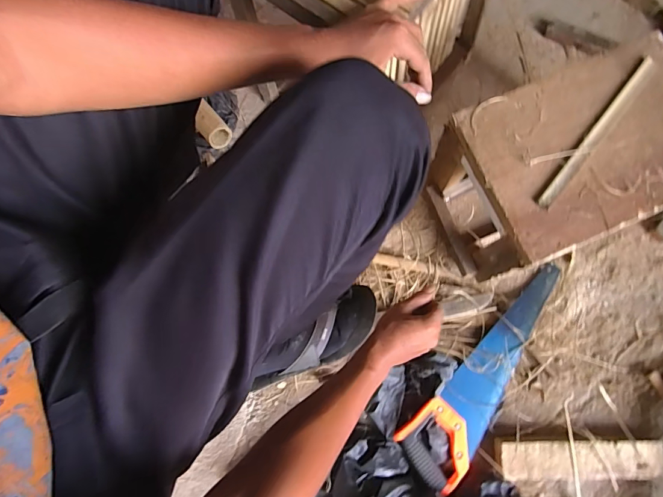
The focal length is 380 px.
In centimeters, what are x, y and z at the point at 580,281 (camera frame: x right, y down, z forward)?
(44.2, 5.9, 65.0)

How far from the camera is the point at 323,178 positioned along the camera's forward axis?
271mm

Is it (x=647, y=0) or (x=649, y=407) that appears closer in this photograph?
(x=649, y=407)

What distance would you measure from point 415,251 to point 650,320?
0.424 metres

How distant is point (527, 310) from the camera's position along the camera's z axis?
2.103 feet

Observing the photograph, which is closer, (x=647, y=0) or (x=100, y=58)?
(x=100, y=58)

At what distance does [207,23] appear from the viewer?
12.74 inches

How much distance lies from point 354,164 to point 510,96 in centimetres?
34.9

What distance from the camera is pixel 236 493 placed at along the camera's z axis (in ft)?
1.097

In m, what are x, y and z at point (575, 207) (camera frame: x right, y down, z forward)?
(0.307, -0.052, 0.461)

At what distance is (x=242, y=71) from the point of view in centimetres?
34.5

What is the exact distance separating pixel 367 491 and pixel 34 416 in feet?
1.544

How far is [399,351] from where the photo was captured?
504 mm

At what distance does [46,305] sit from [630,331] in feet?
2.693

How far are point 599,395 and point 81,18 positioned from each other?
2.745 ft

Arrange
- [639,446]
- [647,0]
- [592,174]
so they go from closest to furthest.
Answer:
1. [592,174]
2. [639,446]
3. [647,0]

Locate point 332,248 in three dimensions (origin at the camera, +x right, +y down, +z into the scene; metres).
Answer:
(0.001, 0.000, 0.297)

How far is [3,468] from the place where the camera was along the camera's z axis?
0.255 metres

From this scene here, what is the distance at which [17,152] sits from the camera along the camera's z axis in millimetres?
341

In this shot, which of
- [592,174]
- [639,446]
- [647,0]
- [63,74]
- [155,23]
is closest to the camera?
[63,74]

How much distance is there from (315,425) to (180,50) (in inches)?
14.22

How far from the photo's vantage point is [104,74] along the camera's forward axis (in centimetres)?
28.3
